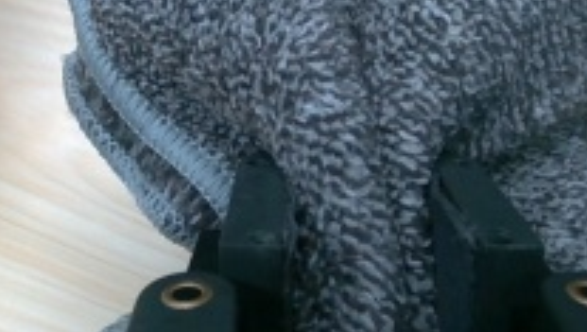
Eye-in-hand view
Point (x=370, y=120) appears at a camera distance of 8.6 centimetres.
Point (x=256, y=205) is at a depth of 7.9 centimetres.
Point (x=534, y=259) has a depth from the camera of 7.1 centimetres.
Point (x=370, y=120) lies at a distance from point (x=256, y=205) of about 2.0 centimetres.
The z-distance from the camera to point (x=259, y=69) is 9.0 centimetres.
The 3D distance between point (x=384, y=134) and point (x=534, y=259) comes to 2.7 centimetres.
